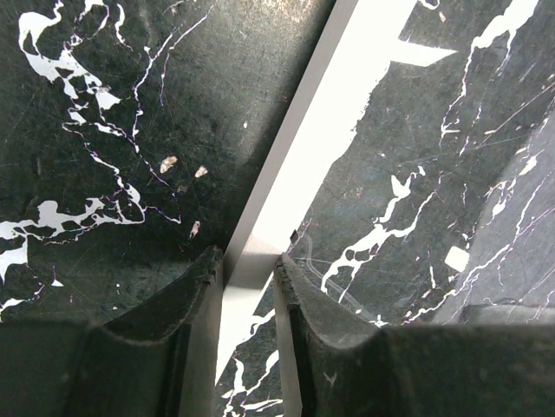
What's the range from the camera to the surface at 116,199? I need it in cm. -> Roughly 12.6 centimeters.
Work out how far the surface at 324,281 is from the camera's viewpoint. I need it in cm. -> Roughly 17.4 centimeters.
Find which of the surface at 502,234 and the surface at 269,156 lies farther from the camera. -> The surface at 502,234.
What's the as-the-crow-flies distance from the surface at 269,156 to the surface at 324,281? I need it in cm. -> Roughly 7.0 centimeters.
